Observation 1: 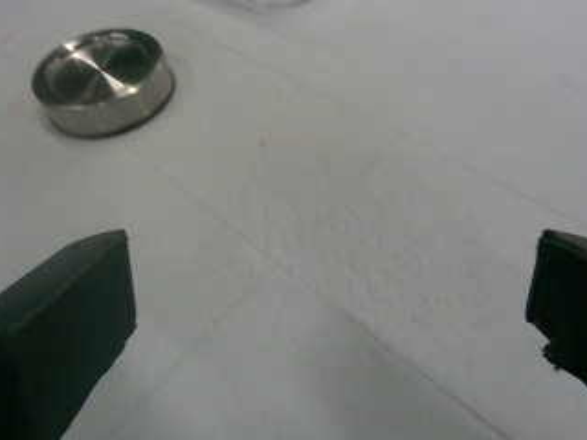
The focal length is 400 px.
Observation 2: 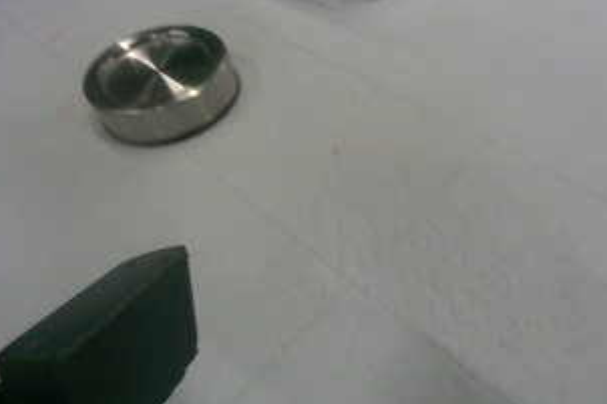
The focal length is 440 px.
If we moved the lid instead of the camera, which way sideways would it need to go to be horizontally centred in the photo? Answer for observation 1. right
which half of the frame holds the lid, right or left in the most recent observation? left
